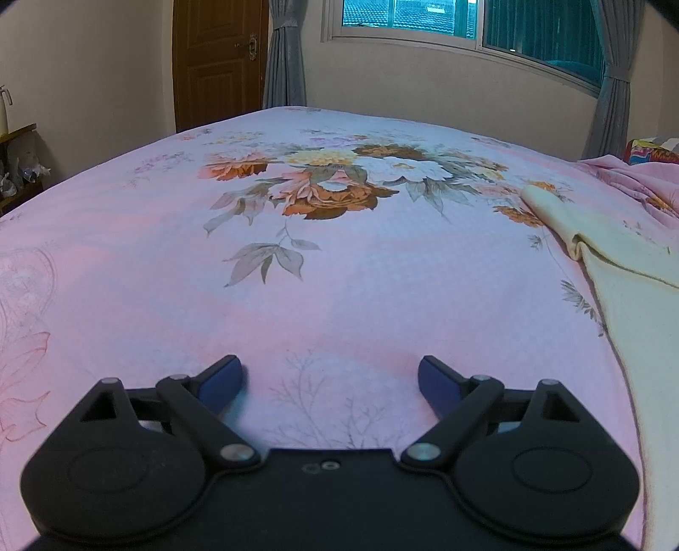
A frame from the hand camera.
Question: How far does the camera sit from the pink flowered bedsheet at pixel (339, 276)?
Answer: approximately 7.5 inches

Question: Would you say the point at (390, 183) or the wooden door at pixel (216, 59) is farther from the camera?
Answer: the wooden door at pixel (216, 59)

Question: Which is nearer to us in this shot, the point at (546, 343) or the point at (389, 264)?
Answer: the point at (546, 343)

